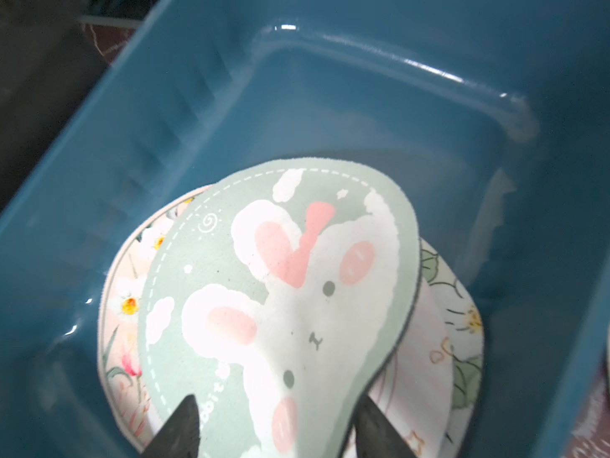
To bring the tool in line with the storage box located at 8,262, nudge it left.
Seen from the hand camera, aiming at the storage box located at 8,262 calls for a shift up.
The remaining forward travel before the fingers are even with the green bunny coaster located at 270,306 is 6.7 centimeters.
